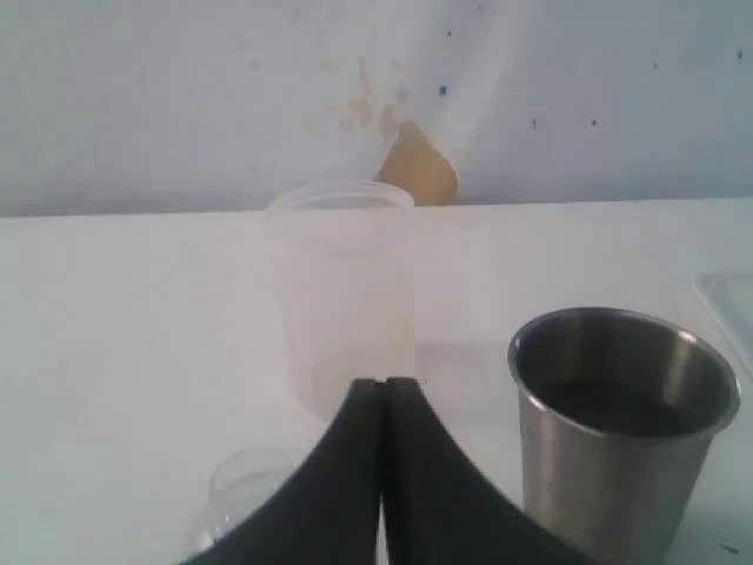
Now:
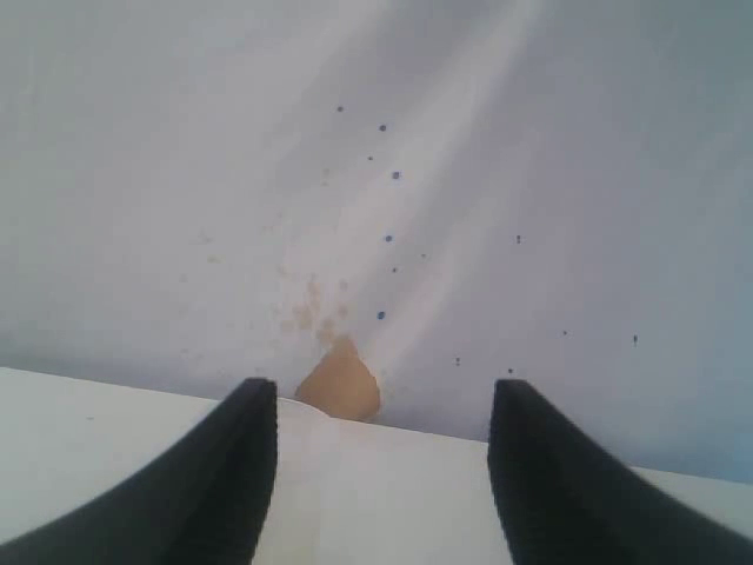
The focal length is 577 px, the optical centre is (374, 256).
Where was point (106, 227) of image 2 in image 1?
[139, 55]
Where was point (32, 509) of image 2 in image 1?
[154, 322]
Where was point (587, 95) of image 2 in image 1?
out of view
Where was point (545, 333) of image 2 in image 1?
[630, 71]
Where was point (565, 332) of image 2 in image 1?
[653, 65]
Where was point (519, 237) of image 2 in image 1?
out of view
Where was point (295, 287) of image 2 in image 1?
[346, 79]
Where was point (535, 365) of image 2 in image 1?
[622, 110]
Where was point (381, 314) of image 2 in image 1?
[443, 89]
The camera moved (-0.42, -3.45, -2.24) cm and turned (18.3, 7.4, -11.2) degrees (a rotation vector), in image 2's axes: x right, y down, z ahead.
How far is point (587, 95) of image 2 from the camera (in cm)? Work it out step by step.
In image 1: out of view, so can't triangulate
Depth ≈ 69.6 cm
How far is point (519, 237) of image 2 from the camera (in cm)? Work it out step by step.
In image 1: out of view, so can't triangulate
Depth ≈ 72.2 cm
